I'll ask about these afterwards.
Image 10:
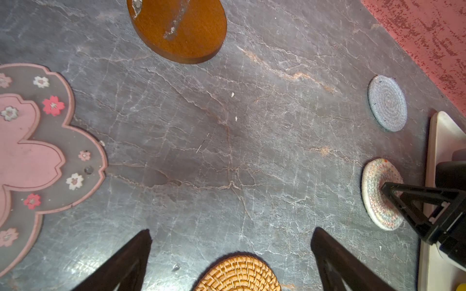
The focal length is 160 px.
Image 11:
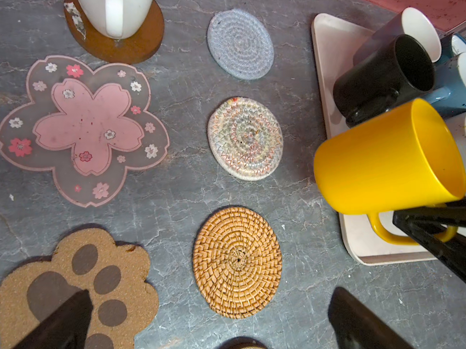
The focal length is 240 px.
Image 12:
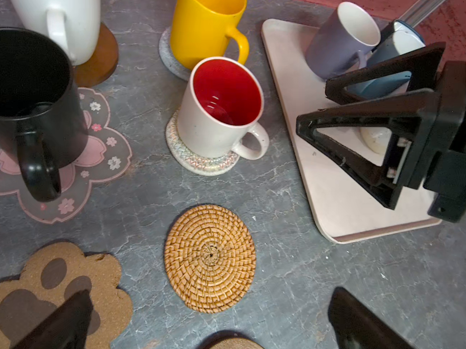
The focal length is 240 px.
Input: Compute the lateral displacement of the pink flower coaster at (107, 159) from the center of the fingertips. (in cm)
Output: left 11.4cm
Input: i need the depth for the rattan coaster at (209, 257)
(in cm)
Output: 27.2cm
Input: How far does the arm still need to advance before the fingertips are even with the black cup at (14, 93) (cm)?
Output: 18.5cm
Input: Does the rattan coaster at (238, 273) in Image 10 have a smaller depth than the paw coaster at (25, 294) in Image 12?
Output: yes
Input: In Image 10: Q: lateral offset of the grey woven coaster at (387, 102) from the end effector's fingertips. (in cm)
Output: right 29.9cm
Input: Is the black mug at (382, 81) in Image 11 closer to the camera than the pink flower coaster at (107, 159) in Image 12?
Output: no
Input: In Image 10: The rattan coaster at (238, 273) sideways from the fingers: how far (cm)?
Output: right 0.9cm
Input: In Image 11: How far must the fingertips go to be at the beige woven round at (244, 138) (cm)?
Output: 23.3cm
